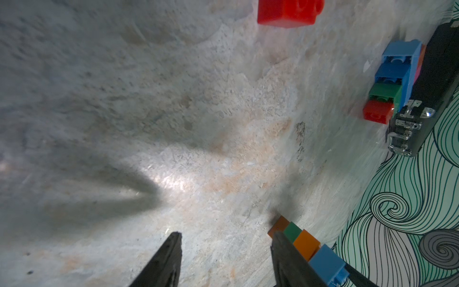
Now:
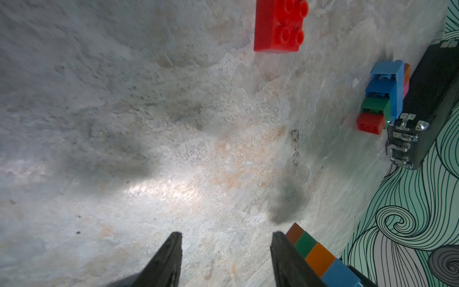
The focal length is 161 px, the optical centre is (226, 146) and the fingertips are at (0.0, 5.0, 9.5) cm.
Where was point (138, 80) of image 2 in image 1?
[94, 63]
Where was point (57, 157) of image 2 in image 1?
out of view
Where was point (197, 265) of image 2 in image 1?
[193, 277]
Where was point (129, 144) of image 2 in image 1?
[91, 154]
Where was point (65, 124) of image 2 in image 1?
out of view
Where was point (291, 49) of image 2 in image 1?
[306, 20]
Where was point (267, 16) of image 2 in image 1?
out of view
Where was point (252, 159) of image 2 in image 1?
[254, 158]
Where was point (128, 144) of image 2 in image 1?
[89, 154]
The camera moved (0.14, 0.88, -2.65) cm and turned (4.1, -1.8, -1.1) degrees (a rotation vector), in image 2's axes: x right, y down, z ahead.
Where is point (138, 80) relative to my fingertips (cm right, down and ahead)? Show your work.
Same point in image 1: (94, 63)
Lens distortion: small
With the camera's turn undone = (94, 63) rotated by (-4.1, 1.8, 1.1) degrees = (108, 77)
Shift in x = 108 - 138 = -30 px
Pixels from centre = 108 - 226 = -118 px
Depth = (focal length · move right - pixels from centre · move ahead) / shift = (161 · 0.14 - (-118) · (-2.65)) / (-30) = (22.54 - 312.7) / (-30) = -290.16 / (-30) = 9.7 cm
Right of the camera ≈ -5.3 cm
Down from the camera ≈ -3.7 cm
From the fingertips = (right, down, depth) - fingertips = (-5.3, -3.7, 9.7) - (0.0, 5.0, 9.5) = (-5.3, -8.7, 0.2) cm
If I closed now, would that point be between the fingertips? no
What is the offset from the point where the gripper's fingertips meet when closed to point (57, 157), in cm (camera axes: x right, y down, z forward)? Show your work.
Same point in image 1: out of view, so can't triangulate
Depth ≈ 8.5 cm
Right of the camera = (x - centre x) · depth / focal length = (57 - 226) · 8.5 / 161 = -8.9 cm
Down from the camera = (y - centre y) · depth / focal length = (157 - 146) · 8.5 / 161 = 0.6 cm
From the fingertips = (right, down, depth) - fingertips = (-8.9, 0.6, 8.5) - (0.0, 5.0, 9.5) = (-8.9, -4.4, -1.0) cm
If I closed now, would that point be between the fingertips? no
